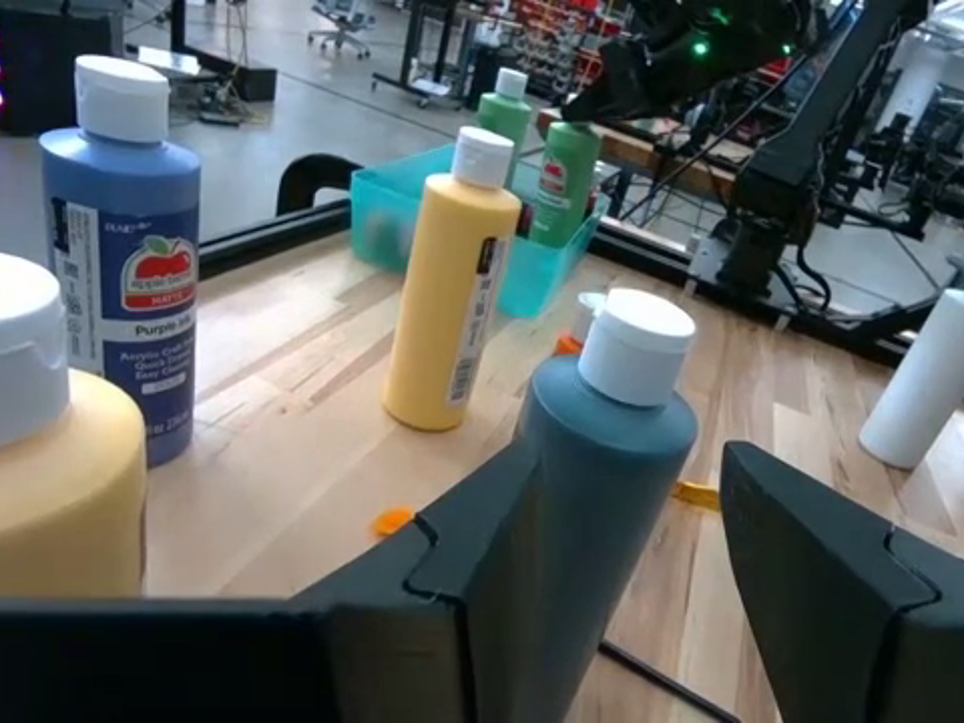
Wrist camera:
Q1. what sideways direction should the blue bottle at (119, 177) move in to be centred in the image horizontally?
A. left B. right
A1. B.

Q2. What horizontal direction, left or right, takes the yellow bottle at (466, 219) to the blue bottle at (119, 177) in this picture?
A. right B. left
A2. B.

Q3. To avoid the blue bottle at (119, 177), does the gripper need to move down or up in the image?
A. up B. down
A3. B.

